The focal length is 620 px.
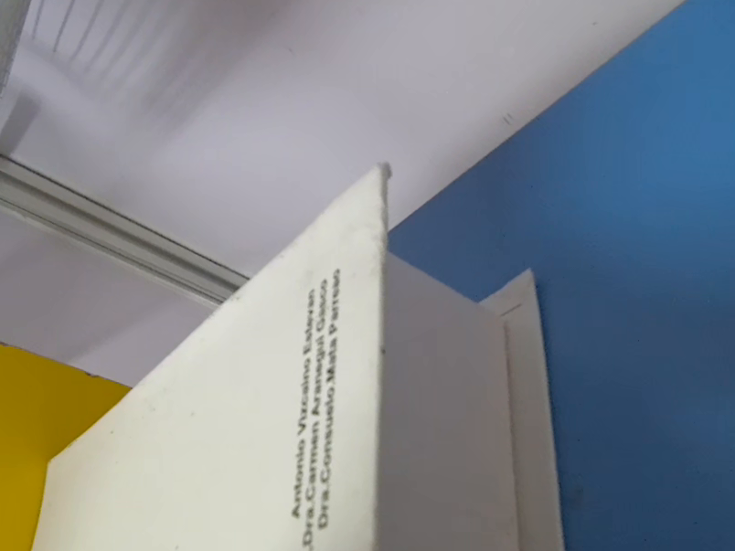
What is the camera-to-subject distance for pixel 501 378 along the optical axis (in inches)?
5.04

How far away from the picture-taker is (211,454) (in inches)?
5.08

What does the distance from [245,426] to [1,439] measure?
0.186 m

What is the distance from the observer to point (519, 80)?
343mm

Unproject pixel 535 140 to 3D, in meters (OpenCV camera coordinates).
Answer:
(0.042, -0.030, 0.159)

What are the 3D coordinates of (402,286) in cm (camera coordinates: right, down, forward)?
(0.6, 0.2, 11.3)

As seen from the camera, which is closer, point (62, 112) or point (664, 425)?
point (664, 425)

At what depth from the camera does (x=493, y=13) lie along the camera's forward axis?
1.017ft

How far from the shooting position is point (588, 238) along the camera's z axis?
0.434ft

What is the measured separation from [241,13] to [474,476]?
30.1cm

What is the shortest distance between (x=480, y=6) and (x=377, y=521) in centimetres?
27.6

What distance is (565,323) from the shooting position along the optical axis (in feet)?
0.418

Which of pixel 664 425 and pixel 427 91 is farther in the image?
pixel 427 91

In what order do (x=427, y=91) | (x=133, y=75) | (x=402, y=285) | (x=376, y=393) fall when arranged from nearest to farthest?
(x=376, y=393)
(x=402, y=285)
(x=427, y=91)
(x=133, y=75)

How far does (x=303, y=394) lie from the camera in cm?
10.8

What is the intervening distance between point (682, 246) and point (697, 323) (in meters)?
0.015

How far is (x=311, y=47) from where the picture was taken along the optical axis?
356 millimetres

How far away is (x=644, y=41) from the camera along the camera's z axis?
143mm

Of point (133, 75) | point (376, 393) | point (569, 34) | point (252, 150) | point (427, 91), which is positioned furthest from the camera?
point (252, 150)

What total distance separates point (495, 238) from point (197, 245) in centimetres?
51.5

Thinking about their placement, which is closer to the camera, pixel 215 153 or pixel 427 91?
pixel 427 91

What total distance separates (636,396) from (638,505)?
18 mm

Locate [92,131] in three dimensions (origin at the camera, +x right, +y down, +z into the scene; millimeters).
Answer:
(-210, -100, 483)
